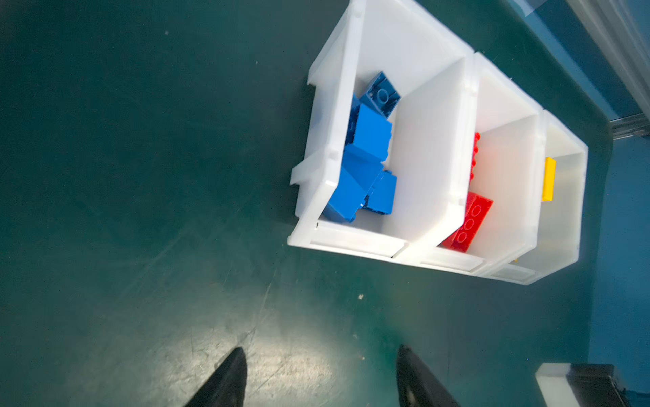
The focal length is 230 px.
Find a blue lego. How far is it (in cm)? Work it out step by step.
Position in the image: (380, 98)
Endpoints: (368, 85), (397, 103)
Span in the image = √((397 − 368)² + (103 − 85)²) = 34 px
Real span ≈ 3.4 cm
Depth = focal length × real span ÷ span in the image = 230 × 3.4 ÷ 34 = 23.0 cm
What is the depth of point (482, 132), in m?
0.282
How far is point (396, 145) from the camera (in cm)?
24.7
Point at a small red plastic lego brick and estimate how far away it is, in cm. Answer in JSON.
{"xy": [477, 207], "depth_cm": 25.8}
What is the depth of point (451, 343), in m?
0.302
